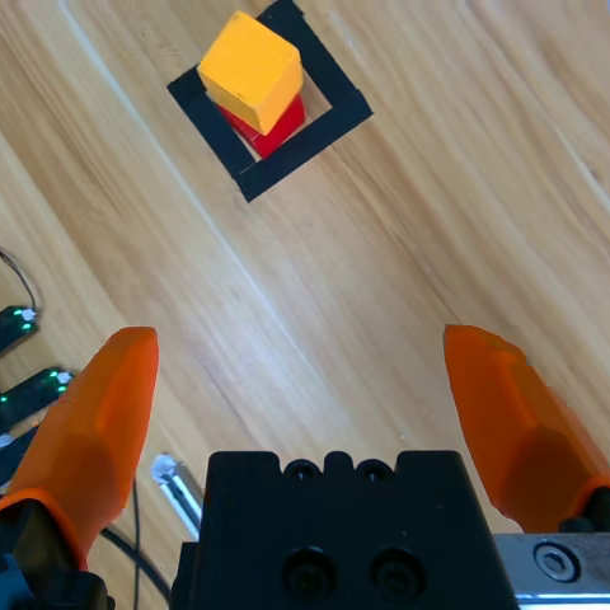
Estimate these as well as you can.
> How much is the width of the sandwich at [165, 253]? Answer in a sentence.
I don't see a sandwich.
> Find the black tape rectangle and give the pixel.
[319, 131]
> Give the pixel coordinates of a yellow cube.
[248, 71]
